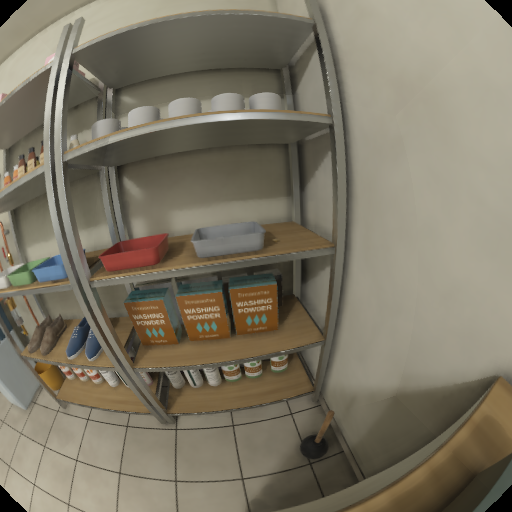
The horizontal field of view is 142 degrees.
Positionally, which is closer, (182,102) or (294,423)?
(182,102)

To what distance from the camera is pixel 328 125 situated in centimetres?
47.7

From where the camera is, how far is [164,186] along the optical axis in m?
0.779

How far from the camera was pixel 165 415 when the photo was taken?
2.423 feet

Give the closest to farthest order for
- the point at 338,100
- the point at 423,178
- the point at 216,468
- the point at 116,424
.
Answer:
1. the point at 423,178
2. the point at 338,100
3. the point at 216,468
4. the point at 116,424

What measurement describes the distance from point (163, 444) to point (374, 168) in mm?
1394

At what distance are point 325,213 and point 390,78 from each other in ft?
1.639

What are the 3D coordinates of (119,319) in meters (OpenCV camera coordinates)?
(-0.719, 0.335, 0.890)

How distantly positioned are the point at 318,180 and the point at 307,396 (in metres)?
1.077

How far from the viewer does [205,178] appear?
2.635ft

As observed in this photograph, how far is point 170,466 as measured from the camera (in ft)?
1.774

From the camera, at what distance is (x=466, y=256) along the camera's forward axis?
0.212m

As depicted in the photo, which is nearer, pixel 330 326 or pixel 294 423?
pixel 330 326

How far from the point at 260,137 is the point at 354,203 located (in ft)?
1.293

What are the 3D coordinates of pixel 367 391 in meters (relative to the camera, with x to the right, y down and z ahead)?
(0.361, 0.438, 0.501)

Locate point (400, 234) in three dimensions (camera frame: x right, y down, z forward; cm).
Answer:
(31.2, -4.6, 37.0)

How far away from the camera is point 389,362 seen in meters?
0.415

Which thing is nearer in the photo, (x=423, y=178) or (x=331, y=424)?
(x=423, y=178)

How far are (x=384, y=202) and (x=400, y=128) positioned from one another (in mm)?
176

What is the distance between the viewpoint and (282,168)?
84.7 cm

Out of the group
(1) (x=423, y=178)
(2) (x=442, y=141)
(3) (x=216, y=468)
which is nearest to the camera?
(2) (x=442, y=141)

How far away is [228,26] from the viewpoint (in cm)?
34.4

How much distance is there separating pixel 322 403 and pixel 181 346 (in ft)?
2.527
